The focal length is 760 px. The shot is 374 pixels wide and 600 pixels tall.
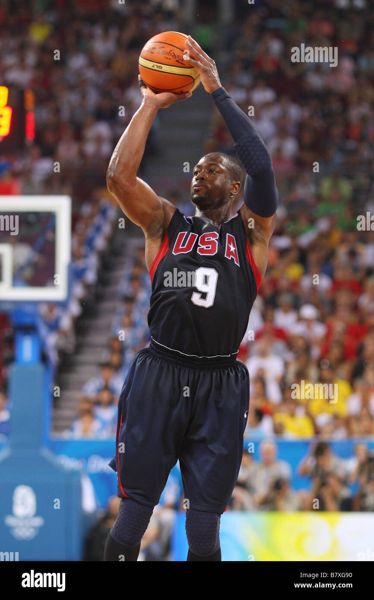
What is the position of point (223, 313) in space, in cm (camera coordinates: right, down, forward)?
(16, 6, 327)

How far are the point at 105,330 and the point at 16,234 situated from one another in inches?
151

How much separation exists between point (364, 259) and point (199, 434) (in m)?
6.23

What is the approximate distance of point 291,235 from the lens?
9.50 m

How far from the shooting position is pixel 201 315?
3.25m

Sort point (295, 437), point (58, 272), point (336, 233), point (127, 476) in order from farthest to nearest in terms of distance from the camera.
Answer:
point (336, 233)
point (295, 437)
point (58, 272)
point (127, 476)

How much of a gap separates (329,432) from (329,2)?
898 cm

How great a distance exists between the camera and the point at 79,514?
583cm

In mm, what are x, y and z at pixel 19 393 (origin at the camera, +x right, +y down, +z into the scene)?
(-1279, 718, 5773)

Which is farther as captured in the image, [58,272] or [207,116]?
[207,116]

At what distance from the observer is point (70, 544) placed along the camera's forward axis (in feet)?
19.0

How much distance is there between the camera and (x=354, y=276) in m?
8.91

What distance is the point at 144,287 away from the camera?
9102 millimetres

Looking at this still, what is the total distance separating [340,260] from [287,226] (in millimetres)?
902

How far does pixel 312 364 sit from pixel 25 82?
23.9 ft

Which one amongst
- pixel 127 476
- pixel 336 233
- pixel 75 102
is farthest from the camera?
pixel 75 102

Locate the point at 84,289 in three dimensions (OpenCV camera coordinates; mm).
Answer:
(-1325, -137, 9797)

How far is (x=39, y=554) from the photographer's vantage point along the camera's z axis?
5.77 meters

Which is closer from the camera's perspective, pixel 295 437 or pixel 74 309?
pixel 295 437

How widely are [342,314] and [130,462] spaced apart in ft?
18.5

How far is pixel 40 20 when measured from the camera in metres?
13.4

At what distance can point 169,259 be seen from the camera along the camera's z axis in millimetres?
3344

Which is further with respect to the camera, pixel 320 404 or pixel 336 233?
pixel 336 233
